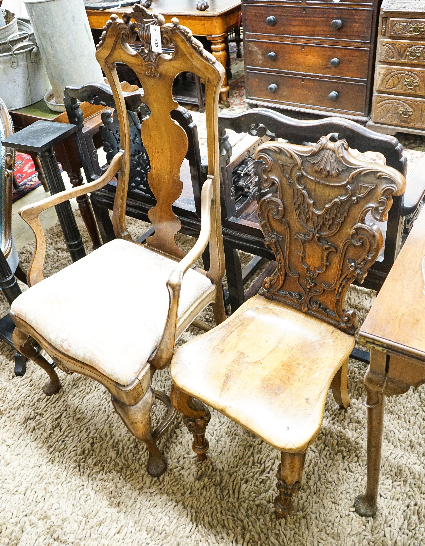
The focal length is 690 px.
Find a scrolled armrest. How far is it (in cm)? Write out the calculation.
Pixel: (177, 280)
Opposite edges: (157, 368), (213, 178)
Span in the image = sqrt((213 - 157)^2 + (368 - 178)^2) = 198 px
Actual span ≈ 49.4 cm
Distance = focal length * actual span / span in the image = 690 * 49.4 / 198 = 172.2 cm
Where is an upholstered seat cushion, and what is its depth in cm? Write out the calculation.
Pixel: (107, 306)
Opposite edges: (22, 319), (211, 283)
Span in the image = sqrt((211 - 22)^2 + (319 - 283)^2) = 192 px
Actual span ≈ 51.0 cm
Distance = focal length * actual span / span in the image = 690 * 51.0 / 192 = 183.3 cm
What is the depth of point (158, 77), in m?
1.79
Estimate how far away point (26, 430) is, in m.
2.07
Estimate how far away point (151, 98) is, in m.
1.84
